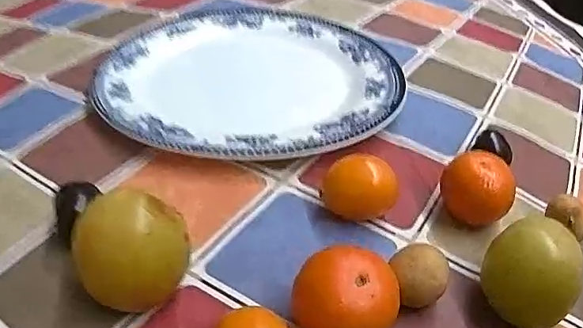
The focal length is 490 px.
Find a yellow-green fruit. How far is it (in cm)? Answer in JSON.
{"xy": [130, 242], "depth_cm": 17.6}
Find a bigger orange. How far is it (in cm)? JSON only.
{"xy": [478, 184], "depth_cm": 21.3}
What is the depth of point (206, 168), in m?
0.27
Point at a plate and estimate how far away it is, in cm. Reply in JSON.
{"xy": [236, 84], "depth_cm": 33.0}
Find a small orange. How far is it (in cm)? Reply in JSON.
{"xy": [346, 295], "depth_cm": 16.8}
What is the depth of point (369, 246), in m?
0.23
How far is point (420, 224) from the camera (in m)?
0.23
